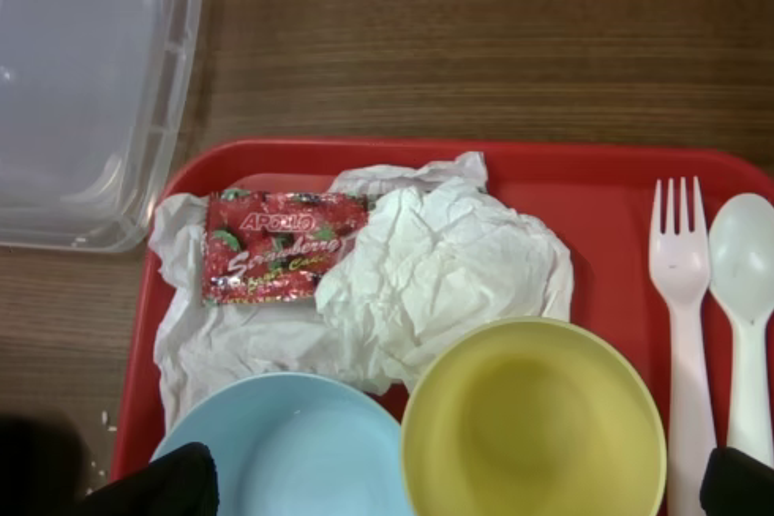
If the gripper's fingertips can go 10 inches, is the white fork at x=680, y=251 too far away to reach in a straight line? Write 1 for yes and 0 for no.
0
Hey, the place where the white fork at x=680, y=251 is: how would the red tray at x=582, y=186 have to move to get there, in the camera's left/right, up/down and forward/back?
right by 1.6 inches, then down by 1.2 inches, then back by 0.6 inches
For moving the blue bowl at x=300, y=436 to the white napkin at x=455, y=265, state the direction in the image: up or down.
up
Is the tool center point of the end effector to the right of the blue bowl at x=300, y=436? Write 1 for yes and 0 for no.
1
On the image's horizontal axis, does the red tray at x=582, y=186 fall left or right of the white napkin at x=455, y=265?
right
